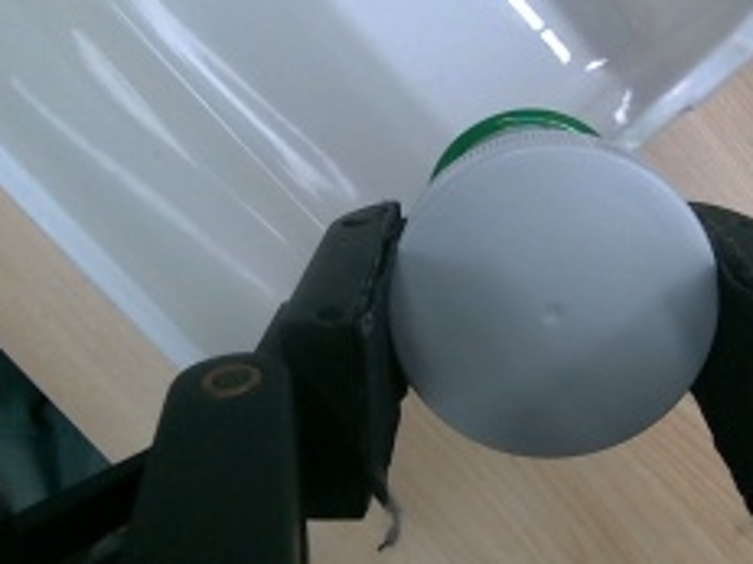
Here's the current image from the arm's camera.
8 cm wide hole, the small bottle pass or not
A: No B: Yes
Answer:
B
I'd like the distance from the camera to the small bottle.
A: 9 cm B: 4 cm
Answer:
A
